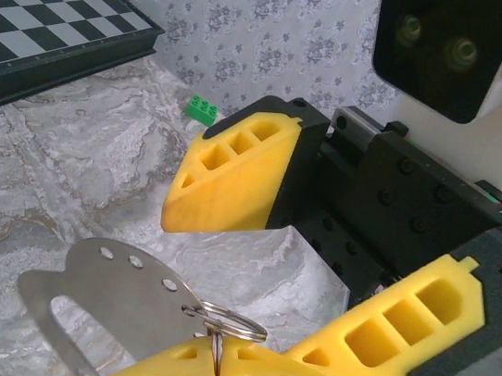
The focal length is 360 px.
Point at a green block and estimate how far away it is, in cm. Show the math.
Location: (198, 110)
Opposite edges: (189, 104), (215, 118)
Apparent size = sqrt((215 - 189)^2 + (118 - 104)^2) = 30 px
Actual size: about 4.7 cm
Depth = focal length * actual size / apparent size = 360 * 4.7 / 30 = 56.4 cm
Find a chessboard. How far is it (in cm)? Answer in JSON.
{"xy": [3, 51], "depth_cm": 39.3}
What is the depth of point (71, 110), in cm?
45.6
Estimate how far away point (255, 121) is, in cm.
14.6
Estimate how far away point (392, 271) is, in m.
0.15
